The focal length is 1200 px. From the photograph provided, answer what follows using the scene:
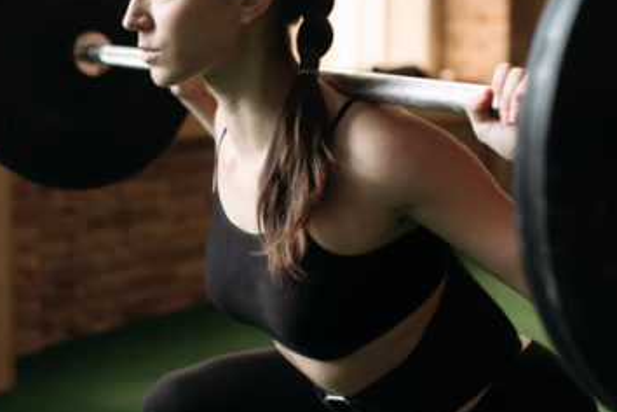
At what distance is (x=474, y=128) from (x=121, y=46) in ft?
3.24

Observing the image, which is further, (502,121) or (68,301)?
(68,301)

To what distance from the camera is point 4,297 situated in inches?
130

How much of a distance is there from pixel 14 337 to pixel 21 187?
47 cm

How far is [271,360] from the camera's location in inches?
69.4

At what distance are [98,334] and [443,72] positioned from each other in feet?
7.76

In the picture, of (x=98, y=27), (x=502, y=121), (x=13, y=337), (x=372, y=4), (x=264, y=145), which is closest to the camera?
(x=502, y=121)

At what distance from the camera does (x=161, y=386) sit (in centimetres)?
180

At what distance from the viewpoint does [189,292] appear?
451 centimetres

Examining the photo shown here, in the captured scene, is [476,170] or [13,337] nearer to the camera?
[476,170]

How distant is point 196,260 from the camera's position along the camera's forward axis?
14.8 ft

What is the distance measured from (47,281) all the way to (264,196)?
2510 mm

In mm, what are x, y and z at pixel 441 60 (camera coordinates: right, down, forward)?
(655, -717, 6014)

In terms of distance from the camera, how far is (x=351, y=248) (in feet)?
4.80

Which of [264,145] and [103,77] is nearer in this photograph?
[264,145]

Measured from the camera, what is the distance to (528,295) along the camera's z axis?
3.65 feet

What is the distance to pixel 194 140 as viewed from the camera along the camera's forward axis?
14.5 ft

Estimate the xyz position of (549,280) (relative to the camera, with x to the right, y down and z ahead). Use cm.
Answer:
(20, 6, 101)

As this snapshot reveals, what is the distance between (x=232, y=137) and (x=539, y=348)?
0.50 m

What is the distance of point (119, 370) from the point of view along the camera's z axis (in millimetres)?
3604

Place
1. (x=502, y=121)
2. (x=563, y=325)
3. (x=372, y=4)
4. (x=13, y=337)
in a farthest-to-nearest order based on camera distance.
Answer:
(x=372, y=4), (x=13, y=337), (x=502, y=121), (x=563, y=325)

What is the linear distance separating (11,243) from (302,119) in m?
2.11

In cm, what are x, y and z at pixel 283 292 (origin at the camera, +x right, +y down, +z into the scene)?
(-3, 11, 149)
